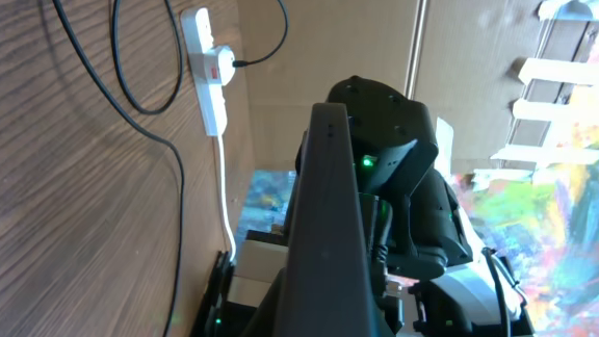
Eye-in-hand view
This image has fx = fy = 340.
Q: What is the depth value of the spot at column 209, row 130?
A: 59.0 centimeters
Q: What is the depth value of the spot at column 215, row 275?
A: 63.9 centimeters
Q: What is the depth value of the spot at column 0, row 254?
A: 21.6 centimeters
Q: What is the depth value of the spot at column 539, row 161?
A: 100.4 centimeters
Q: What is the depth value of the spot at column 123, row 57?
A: 34.3 centimeters
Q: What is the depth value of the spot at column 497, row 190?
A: 106.9 centimeters
